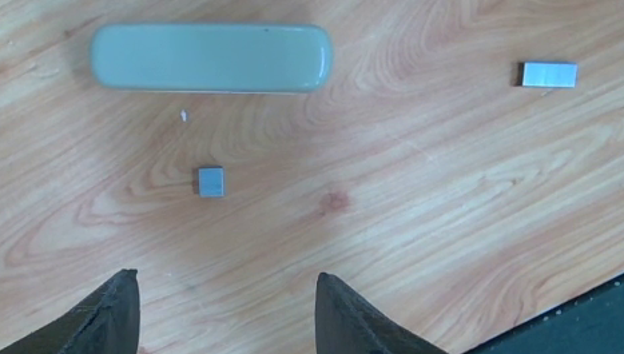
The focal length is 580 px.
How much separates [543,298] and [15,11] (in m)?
0.322

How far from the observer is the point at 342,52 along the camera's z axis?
0.302m

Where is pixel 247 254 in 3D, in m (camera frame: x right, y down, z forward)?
(-0.035, 0.041, 0.305)

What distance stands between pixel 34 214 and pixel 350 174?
165 millimetres

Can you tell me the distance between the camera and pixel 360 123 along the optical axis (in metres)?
0.309

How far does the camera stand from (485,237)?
1.095ft

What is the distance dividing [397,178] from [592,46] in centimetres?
12.4

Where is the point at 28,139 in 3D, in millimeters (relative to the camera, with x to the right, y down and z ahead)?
(-141, -19, 272)

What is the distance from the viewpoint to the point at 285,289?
312mm

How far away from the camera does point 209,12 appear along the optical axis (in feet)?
0.931

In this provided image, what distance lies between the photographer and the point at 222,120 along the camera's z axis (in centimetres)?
29.2

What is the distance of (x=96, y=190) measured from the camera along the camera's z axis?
11.11 inches

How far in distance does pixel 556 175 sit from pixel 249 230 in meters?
0.172

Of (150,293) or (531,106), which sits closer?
(150,293)

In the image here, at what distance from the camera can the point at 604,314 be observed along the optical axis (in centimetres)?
35.5

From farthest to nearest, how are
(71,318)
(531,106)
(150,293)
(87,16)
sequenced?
1. (531,106)
2. (150,293)
3. (87,16)
4. (71,318)

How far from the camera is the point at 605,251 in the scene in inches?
13.83

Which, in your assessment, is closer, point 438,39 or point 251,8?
point 251,8

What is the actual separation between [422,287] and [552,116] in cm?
11.5

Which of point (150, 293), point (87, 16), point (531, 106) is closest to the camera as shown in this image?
point (87, 16)

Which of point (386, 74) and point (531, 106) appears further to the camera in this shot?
point (531, 106)

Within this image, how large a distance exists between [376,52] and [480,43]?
55 mm

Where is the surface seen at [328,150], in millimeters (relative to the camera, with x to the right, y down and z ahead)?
(7, -14, 307)
